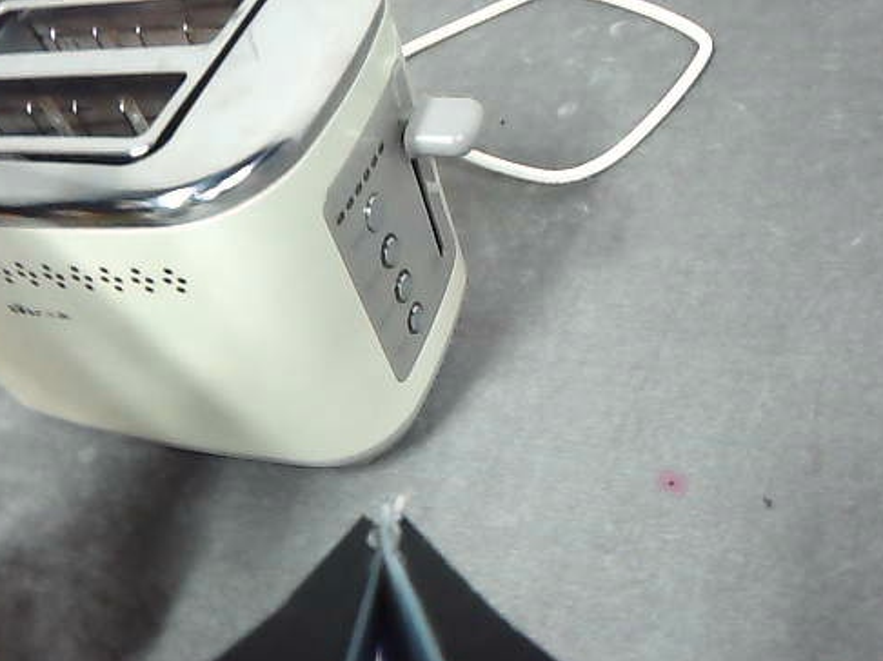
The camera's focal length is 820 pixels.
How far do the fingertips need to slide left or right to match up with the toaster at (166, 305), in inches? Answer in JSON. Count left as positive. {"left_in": 3}
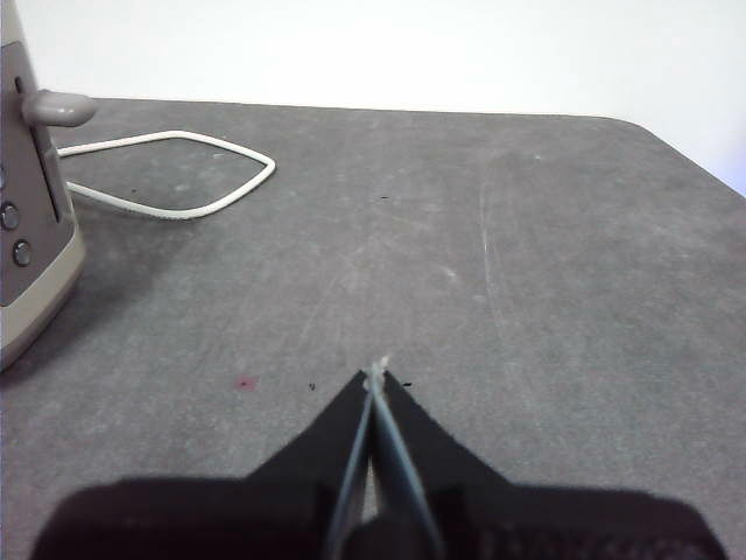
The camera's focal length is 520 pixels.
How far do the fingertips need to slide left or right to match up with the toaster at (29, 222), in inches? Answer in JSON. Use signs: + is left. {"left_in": 7}
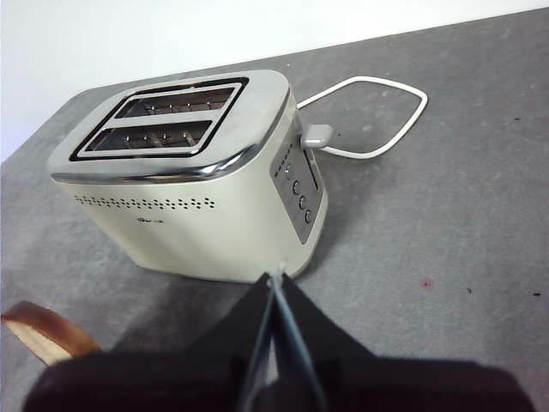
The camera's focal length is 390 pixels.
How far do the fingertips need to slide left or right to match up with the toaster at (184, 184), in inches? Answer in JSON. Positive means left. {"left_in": 3}
